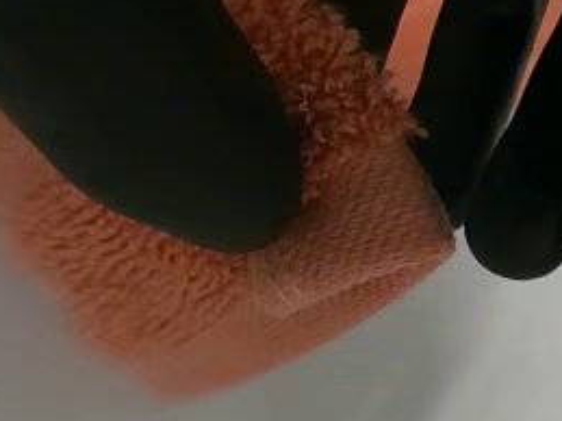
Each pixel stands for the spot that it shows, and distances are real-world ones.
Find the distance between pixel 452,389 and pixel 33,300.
4.2 inches
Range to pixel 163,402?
7.4 inches
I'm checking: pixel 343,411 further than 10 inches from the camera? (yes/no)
no
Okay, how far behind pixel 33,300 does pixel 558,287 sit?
2.7 inches
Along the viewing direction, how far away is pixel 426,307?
8.9 inches
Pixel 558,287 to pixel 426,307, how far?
2.1 inches
